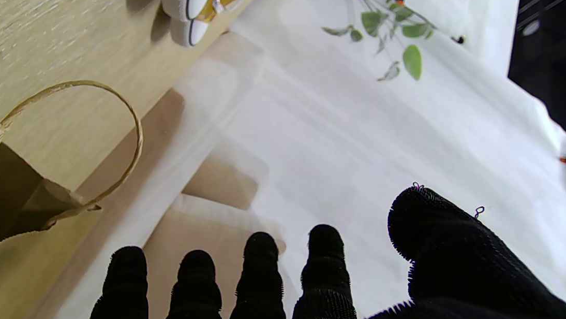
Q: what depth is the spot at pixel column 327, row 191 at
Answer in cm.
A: Around 65.6 cm
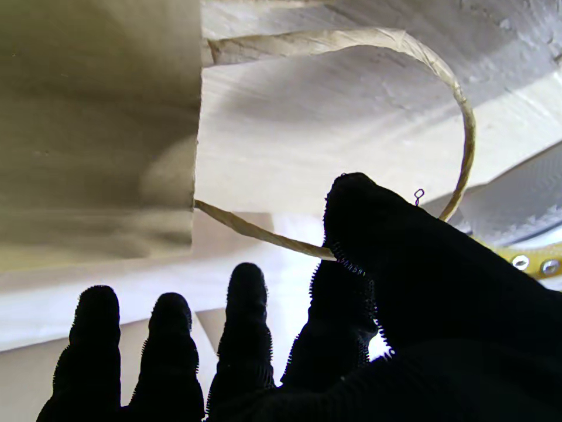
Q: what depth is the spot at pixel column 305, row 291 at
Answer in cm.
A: Around 58.2 cm
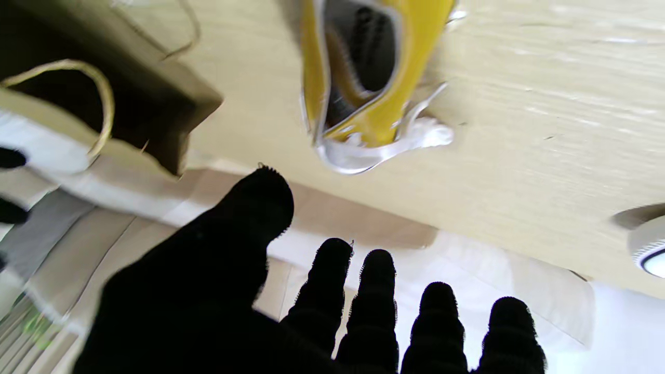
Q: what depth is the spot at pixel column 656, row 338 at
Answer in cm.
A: Around 41.5 cm
